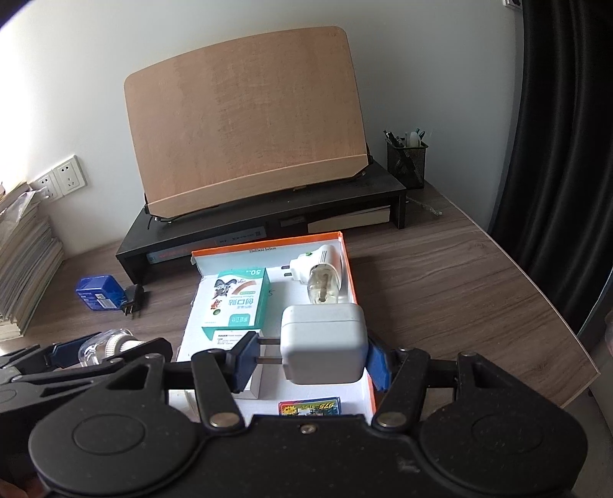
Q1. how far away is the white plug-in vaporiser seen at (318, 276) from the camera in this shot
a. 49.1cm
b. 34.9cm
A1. b

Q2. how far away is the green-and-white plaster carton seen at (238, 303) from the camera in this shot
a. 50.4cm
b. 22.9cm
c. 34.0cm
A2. c

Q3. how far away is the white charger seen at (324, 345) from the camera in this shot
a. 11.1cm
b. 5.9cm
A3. a

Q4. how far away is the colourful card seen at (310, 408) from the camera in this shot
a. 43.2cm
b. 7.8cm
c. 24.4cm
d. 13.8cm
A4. c

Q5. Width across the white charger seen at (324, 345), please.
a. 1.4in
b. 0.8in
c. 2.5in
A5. a

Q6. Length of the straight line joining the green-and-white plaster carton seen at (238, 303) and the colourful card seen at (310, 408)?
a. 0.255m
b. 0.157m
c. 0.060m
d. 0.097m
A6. b

